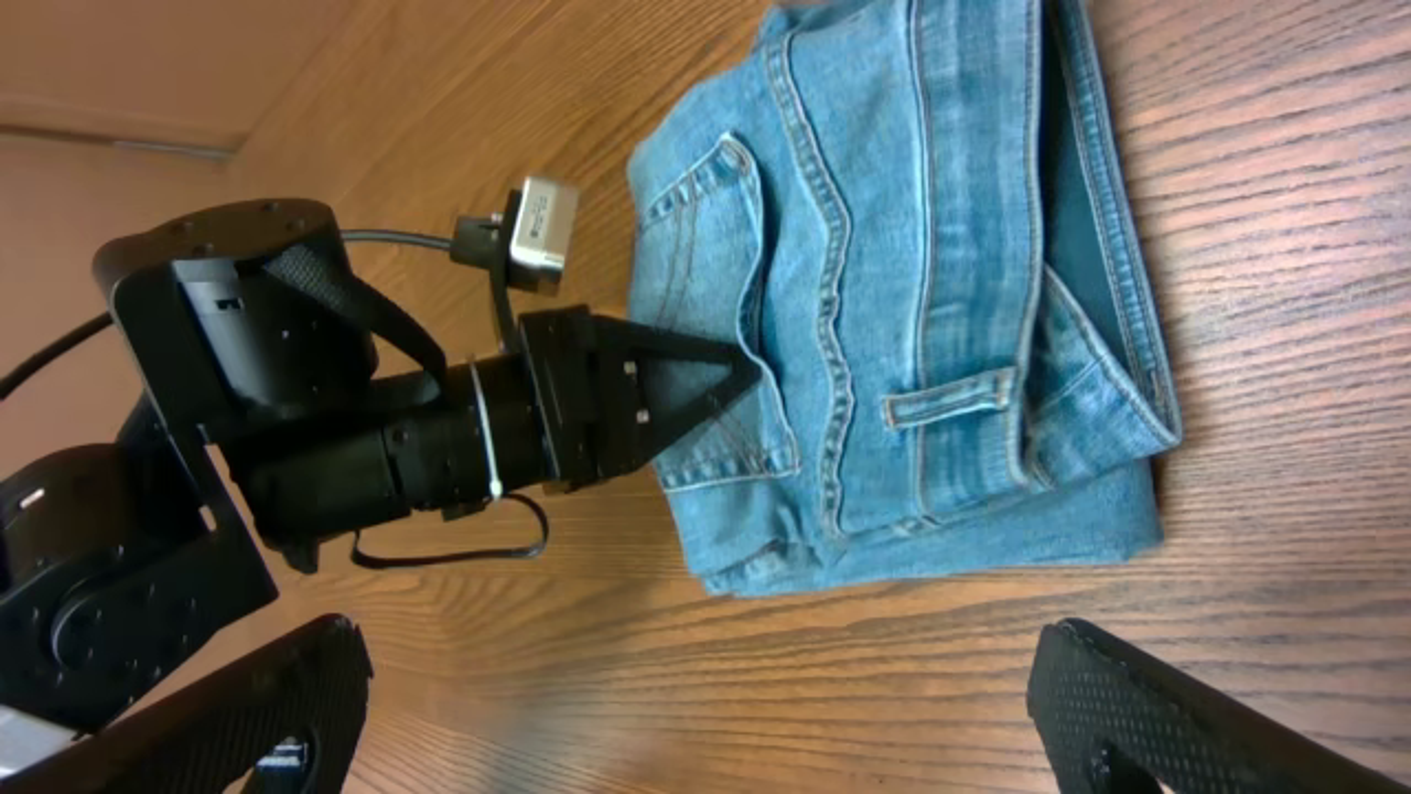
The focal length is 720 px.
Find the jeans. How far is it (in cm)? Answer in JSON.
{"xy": [889, 234], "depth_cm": 25.9}
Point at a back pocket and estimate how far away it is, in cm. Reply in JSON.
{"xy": [697, 261], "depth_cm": 32.8}
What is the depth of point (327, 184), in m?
0.726
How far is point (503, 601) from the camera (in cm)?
51.6
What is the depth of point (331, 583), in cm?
73.0
